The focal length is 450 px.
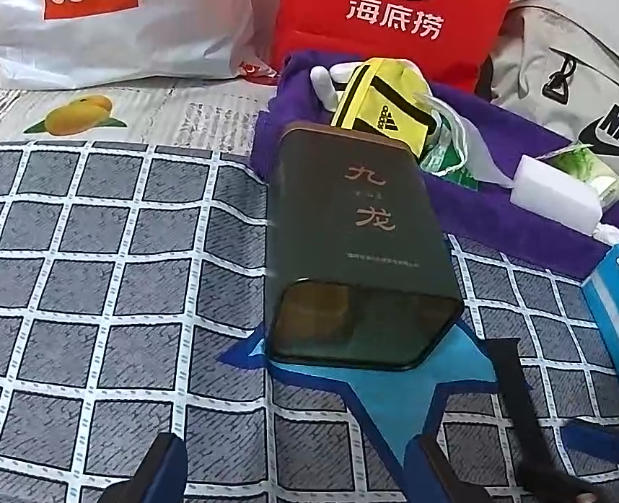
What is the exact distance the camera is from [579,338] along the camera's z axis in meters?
0.269

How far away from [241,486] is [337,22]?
0.416 metres

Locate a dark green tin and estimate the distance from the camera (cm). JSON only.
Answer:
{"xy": [353, 247], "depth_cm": 18.2}

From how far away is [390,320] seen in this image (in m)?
0.187

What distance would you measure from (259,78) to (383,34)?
0.134 meters

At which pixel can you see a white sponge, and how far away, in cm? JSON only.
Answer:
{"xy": [555, 189], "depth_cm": 33.2}

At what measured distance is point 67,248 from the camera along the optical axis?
0.726ft

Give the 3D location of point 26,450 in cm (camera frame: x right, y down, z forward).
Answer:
(-11.9, 7.8, 14.4)

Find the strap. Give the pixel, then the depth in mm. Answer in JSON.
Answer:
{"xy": [519, 398], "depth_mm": 219}

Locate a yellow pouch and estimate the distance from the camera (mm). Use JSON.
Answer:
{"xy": [382, 110], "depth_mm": 328}

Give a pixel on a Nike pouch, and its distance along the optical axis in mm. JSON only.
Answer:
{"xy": [599, 117], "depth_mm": 428}

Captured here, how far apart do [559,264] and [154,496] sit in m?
0.322

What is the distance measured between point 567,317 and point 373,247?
0.192 m

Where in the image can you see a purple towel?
(519, 203)

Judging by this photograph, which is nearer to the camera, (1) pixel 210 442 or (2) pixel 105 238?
(1) pixel 210 442

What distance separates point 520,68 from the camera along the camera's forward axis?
45.0 centimetres

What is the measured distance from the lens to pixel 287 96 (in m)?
0.334

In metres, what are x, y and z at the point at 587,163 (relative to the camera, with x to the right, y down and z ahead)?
(0.282, -0.102, 0.385)

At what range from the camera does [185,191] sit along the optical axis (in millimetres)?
258

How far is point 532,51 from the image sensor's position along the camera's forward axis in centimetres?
43.7

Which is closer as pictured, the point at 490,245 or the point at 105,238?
the point at 105,238

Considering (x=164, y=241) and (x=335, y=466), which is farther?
(x=164, y=241)

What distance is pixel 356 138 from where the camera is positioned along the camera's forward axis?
0.245m
